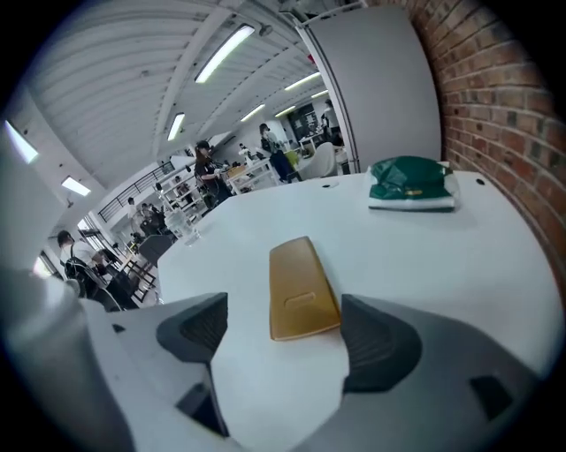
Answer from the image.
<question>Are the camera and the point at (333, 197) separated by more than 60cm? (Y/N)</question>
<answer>N.</answer>
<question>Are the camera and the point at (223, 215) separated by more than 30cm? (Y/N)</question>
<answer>Y.</answer>
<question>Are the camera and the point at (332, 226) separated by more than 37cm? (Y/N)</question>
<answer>N.</answer>
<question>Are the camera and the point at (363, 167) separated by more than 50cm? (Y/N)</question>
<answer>Y.</answer>
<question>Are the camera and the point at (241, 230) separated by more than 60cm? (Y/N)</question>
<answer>N.</answer>
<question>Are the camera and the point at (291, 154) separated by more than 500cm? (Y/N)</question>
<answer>N.</answer>
